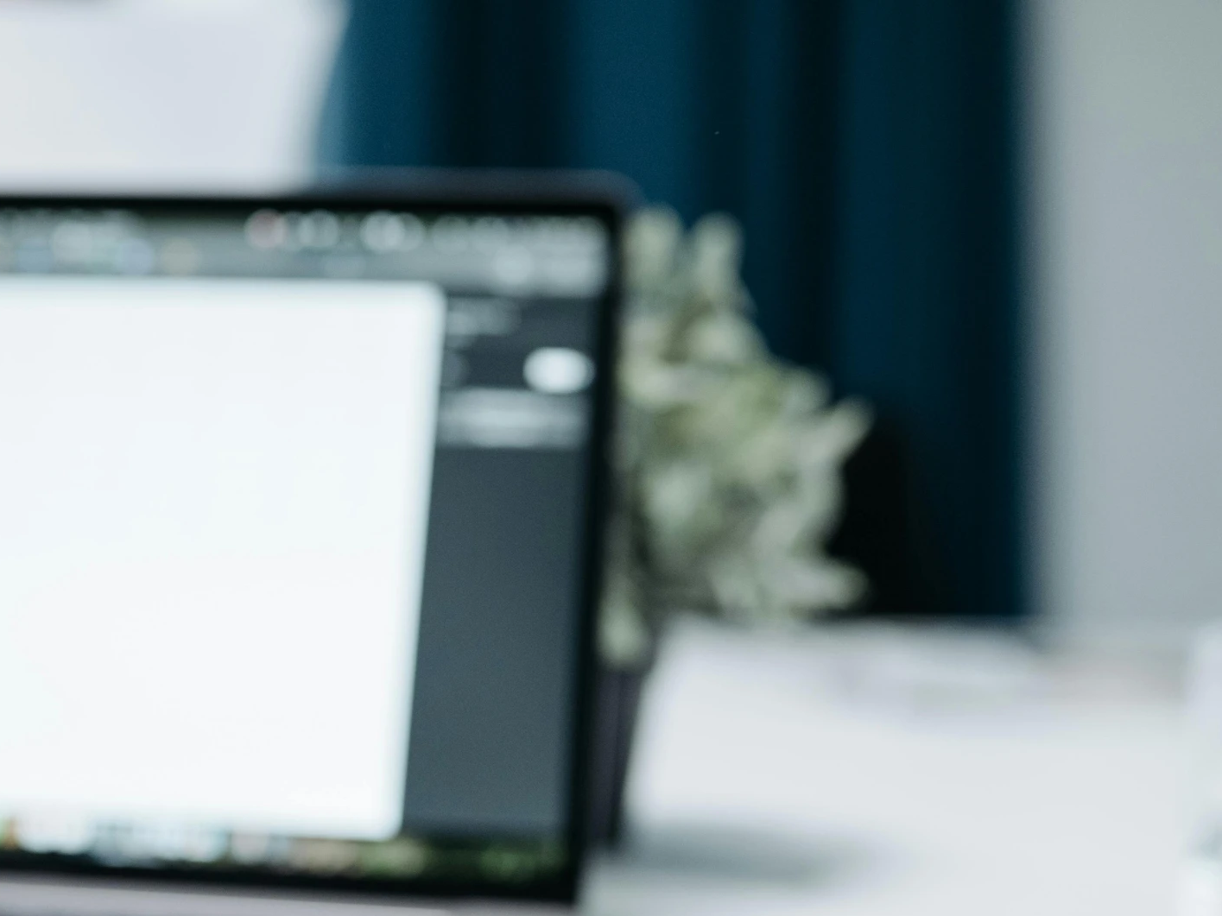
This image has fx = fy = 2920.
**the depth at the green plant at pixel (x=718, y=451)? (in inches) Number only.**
41.4

